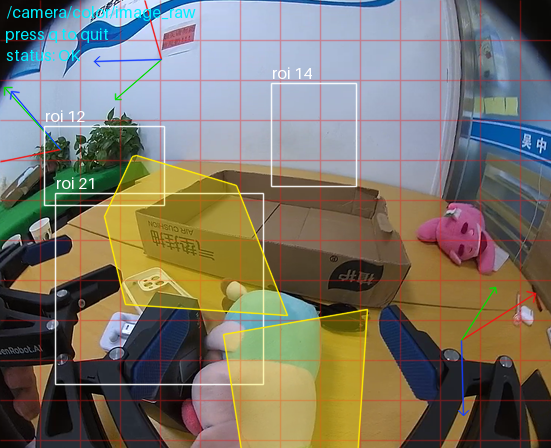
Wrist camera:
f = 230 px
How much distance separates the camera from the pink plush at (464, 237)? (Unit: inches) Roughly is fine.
15 inches.
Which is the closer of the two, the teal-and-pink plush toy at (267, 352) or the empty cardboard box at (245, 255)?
The teal-and-pink plush toy.
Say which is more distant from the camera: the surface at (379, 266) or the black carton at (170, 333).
The surface at (379, 266).
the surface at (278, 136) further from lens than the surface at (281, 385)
Yes.
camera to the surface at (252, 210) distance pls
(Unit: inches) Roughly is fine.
23 inches.
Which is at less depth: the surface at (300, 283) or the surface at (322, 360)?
The surface at (322, 360).
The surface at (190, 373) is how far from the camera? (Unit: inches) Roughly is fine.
6 inches.
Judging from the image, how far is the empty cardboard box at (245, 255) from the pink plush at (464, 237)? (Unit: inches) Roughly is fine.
18 inches.
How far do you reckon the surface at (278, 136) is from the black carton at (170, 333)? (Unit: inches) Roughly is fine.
41 inches.
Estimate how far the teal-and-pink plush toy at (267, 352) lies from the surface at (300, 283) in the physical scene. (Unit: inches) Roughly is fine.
6 inches.
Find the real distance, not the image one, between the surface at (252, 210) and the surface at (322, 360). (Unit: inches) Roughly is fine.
16 inches.
